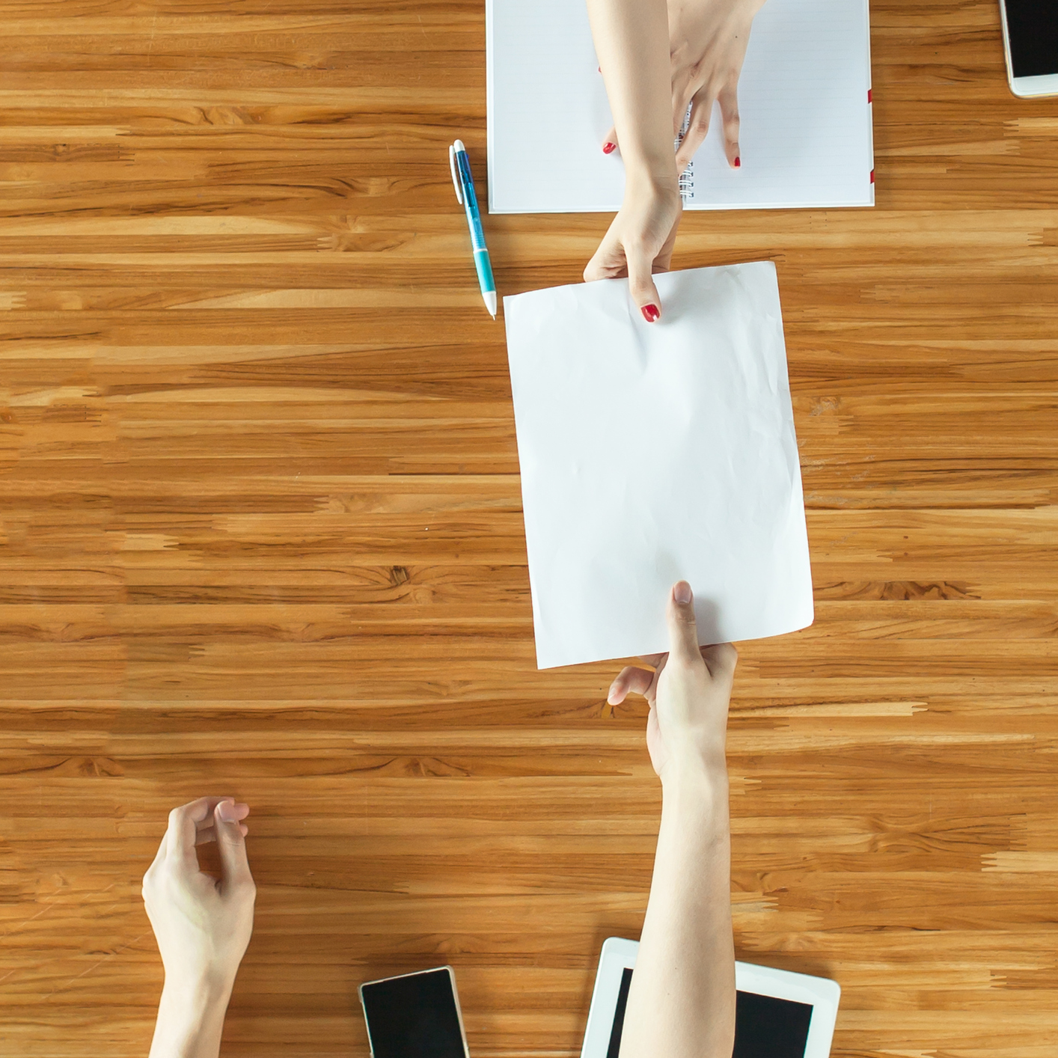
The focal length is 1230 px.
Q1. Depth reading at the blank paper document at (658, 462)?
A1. 936 millimetres

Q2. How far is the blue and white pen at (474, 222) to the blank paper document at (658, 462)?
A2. 266 millimetres

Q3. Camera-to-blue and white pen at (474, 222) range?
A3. 1017 millimetres

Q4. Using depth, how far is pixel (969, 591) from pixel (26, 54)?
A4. 922 millimetres

